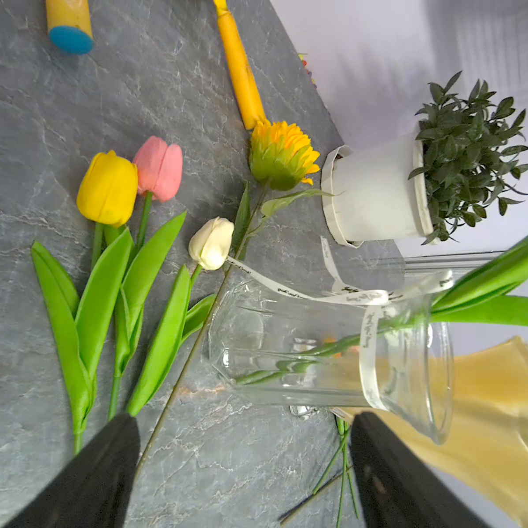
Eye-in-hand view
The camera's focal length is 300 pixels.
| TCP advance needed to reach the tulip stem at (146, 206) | 155 millimetres |
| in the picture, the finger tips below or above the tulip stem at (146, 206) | below |
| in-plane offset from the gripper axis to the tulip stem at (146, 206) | 70 millimetres to the left, then 21 millimetres up |
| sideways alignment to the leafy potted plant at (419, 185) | 224 millimetres to the right |
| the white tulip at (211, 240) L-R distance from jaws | 24 millimetres to the left |
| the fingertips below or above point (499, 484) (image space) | above |
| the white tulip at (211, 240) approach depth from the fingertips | 168 millimetres |
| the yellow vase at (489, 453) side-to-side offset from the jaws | 196 millimetres to the right |
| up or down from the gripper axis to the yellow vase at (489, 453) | down |
